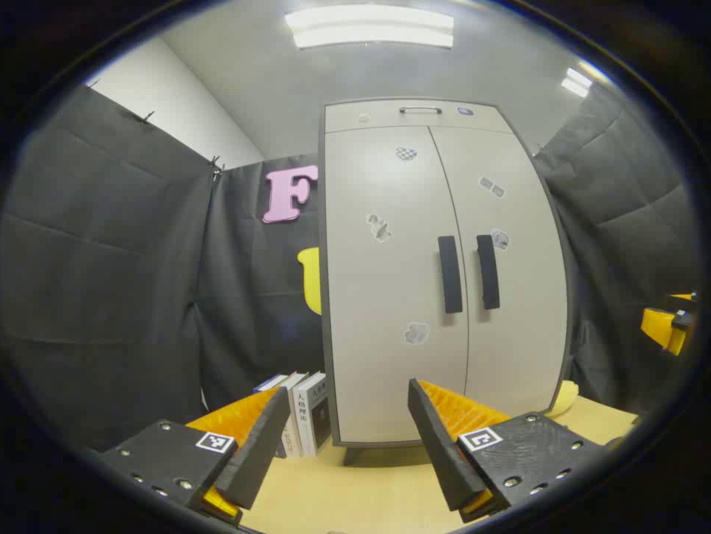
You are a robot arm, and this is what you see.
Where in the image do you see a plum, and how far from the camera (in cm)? I don't see any plum in this image.
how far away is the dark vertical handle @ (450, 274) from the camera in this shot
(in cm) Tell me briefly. 37.7 centimetres.
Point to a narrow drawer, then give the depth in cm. (418, 116), 49.2 centimetres
